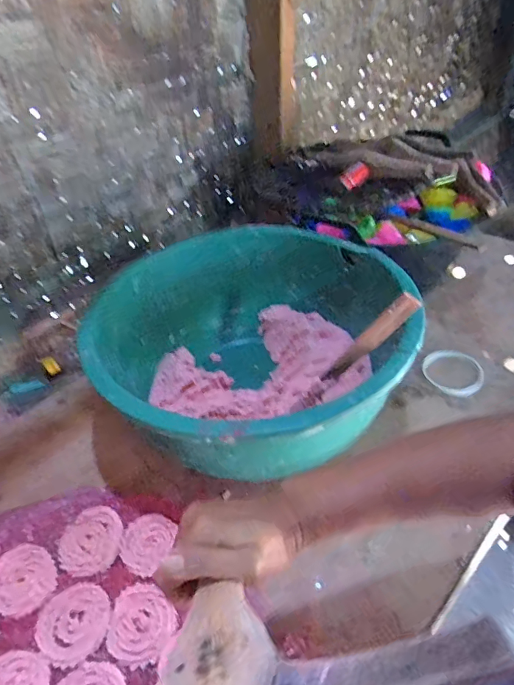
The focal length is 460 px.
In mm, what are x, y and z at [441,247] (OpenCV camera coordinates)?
(316, -163, 797)

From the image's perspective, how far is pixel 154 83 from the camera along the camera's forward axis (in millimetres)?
869

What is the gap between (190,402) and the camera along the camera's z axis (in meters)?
0.665

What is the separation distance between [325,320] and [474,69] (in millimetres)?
1324

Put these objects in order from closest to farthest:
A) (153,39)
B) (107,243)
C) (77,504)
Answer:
(77,504) < (153,39) < (107,243)

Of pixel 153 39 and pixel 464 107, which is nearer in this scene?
pixel 153 39

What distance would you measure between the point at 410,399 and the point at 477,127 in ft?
4.782

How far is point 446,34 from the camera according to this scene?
1.362 meters

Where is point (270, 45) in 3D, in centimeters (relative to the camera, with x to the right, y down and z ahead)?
(2.6, -59.3, 92.4)

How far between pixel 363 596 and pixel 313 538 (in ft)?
0.732

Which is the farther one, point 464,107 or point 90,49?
point 464,107

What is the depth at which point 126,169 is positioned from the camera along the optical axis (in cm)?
92.6

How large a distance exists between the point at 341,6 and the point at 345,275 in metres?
0.721

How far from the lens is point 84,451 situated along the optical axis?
70.9cm

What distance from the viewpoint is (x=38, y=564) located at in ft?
1.817

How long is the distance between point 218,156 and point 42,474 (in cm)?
76.1

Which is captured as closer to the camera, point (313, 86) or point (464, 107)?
point (313, 86)

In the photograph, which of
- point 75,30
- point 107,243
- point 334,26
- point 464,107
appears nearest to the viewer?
point 75,30

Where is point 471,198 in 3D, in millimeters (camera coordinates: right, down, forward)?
(381, -258, 827)

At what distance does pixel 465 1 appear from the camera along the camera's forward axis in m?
1.341

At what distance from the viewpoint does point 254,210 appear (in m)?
1.156

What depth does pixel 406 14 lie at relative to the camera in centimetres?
121.1

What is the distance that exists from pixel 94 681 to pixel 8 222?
699 mm
